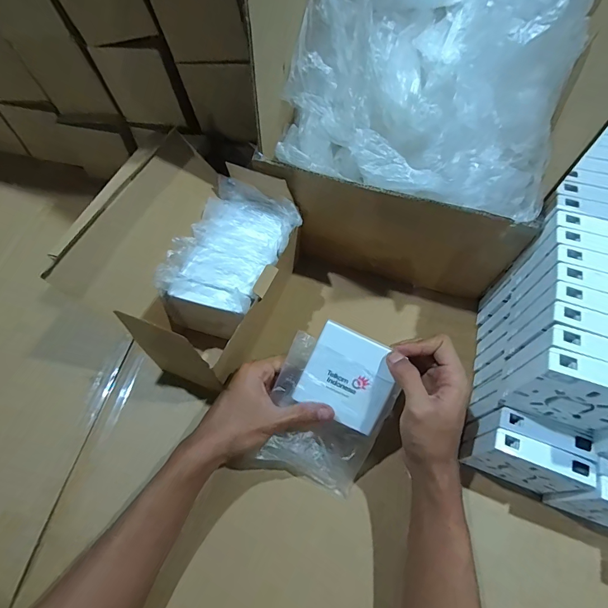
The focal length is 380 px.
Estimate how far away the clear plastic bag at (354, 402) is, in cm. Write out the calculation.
Edges: (360, 334), (299, 476)
True size: about 15.2 cm
Size in the image = sqrt((360 - 299)^2 + (476 - 334)^2) = 155 px
Distance from the camera = focal length * true size / size in the image = 380 * 15.2 / 155 = 37.3 cm
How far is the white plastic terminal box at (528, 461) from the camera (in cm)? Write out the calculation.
Edges: (474, 439), (593, 488)
True size: about 12.4 cm
Size in the image = sqrt((593 - 474)^2 + (488 - 439)^2) = 129 px
Distance from the camera = focal length * true size / size in the image = 380 * 12.4 / 129 = 36.5 cm
